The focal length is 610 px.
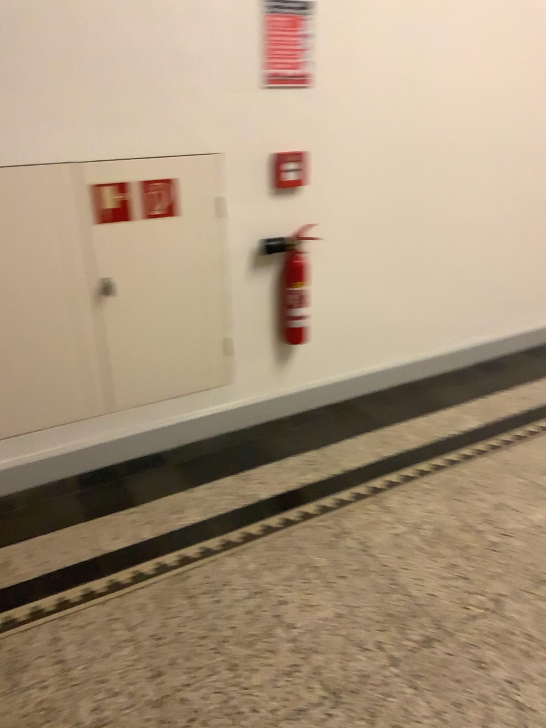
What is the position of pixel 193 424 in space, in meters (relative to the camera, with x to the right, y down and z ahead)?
(-0.34, 0.29, 2.65)

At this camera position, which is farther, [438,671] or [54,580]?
[54,580]

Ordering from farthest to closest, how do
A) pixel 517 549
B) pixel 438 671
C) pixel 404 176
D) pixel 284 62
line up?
pixel 404 176 → pixel 284 62 → pixel 517 549 → pixel 438 671

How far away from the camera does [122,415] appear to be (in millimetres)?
2506

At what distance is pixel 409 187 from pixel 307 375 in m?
0.95

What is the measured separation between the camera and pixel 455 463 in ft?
8.30

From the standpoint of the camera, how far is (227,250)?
2432 mm

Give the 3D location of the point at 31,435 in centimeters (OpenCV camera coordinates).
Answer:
(-94, 31, 237)

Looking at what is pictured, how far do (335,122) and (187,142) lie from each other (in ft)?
2.03

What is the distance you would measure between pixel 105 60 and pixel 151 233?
593mm

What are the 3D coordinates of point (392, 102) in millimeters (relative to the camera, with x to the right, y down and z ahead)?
(494, -1038, 2488)

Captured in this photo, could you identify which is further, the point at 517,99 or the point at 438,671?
the point at 517,99

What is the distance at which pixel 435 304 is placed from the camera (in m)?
2.99

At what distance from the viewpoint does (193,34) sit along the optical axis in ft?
6.85

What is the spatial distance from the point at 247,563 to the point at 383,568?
0.45 metres

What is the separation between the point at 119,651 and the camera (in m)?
1.70

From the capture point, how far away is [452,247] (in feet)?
9.51

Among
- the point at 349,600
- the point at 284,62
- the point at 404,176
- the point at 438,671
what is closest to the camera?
the point at 438,671

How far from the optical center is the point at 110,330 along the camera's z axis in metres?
2.35

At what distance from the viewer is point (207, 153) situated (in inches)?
89.0

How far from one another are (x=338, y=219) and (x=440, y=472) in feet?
3.73

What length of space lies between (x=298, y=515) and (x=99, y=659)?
33.4 inches

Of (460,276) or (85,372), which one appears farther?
(460,276)
